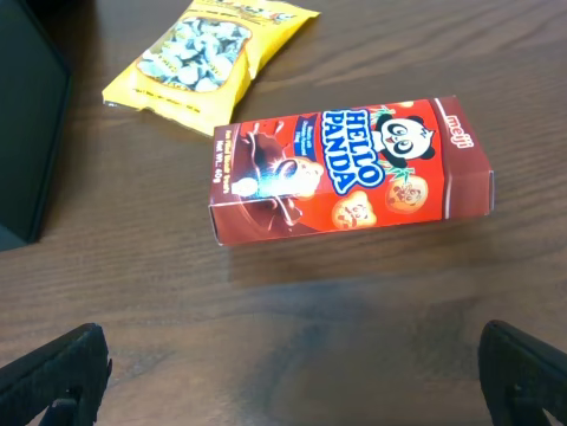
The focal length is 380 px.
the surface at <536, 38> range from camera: 289 millimetres
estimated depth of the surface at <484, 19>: 309 millimetres
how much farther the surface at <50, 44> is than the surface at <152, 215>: 73 millimetres
